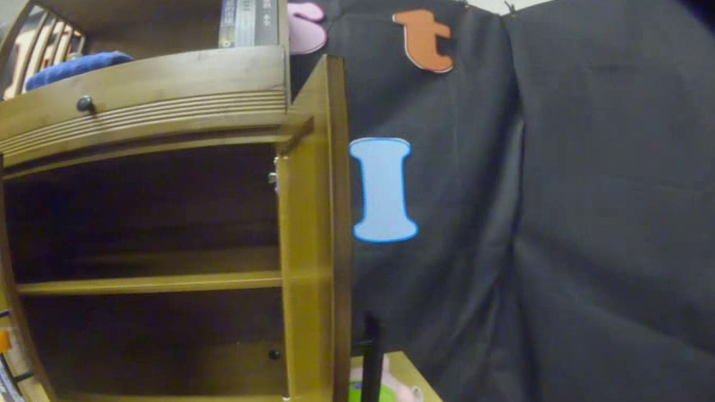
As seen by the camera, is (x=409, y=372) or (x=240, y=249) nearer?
(x=240, y=249)

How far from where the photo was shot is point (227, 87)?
0.41 meters

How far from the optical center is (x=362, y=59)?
88.1 cm

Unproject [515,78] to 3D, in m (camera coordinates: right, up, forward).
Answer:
(0.532, 0.490, 0.984)

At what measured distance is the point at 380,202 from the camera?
2.819 ft

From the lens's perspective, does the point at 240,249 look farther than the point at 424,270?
No

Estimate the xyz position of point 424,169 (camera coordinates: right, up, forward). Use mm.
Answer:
(183, 101, 913)

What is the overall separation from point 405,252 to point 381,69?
1.904ft

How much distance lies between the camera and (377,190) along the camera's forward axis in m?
0.86

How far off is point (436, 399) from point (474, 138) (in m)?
0.79

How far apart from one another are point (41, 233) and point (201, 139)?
0.49 metres

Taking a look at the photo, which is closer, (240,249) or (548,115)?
(240,249)

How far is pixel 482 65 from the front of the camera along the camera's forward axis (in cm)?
97.7

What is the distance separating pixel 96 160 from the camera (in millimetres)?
358

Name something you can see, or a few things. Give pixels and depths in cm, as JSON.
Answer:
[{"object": "wooden shoe cabinet", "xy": [145, 282], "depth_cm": 40.1}, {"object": "drawer knob", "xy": [86, 104], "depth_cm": 33.3}]

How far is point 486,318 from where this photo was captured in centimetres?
100.3

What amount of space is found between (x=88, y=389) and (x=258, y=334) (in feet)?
1.50

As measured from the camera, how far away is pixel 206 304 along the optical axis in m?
0.73
